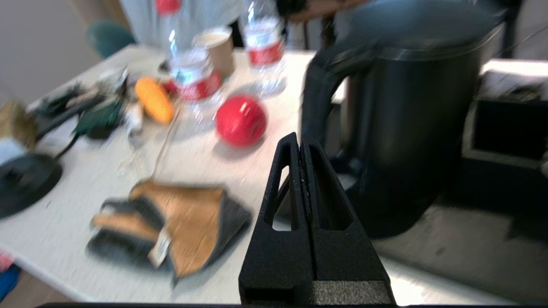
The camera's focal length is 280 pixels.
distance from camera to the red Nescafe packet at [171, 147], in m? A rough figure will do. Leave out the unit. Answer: no red Nescafe packet in view
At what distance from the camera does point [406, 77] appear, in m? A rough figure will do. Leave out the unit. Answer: 0.24
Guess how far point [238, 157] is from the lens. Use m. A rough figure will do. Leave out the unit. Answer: 0.43
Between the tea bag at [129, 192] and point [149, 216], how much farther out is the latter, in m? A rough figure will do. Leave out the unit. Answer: not in the image
